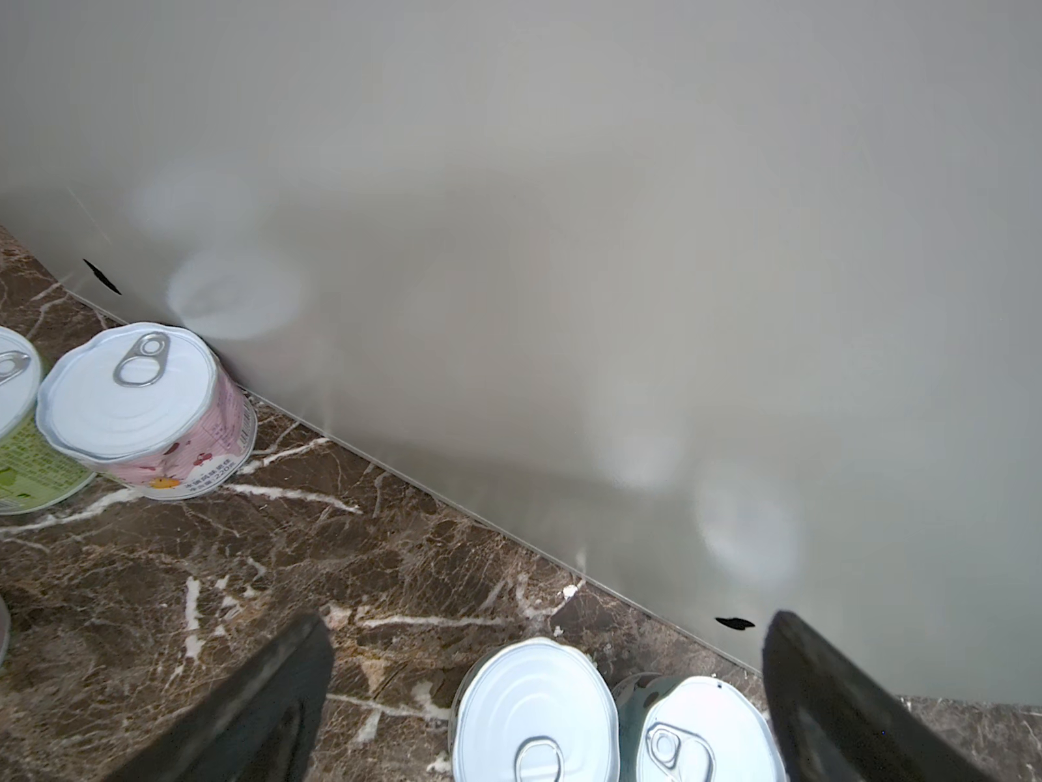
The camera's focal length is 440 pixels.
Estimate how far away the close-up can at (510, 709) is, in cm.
20.0
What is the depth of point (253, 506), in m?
0.266
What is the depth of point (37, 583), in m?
0.228
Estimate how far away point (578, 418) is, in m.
0.144
